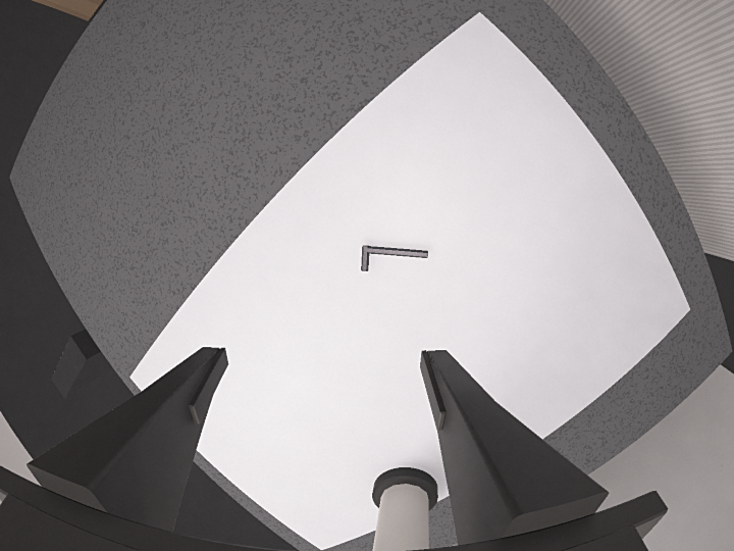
What is the distance between the camera and the hex key at (x=388, y=251)? A rough figure will do. -> ~36 cm
How far is the hex key at (x=388, y=251) laterally from where the fingertips are? A rough figure will do. -> 4 cm to the right
Approach-axis distance from fingertips to the surface at (x=674, y=257), please. A rough figure will do. -> ~20 cm
Would the hand remain short of the surface at (x=320, y=227) following a 50 cm forward move along its axis? -> no
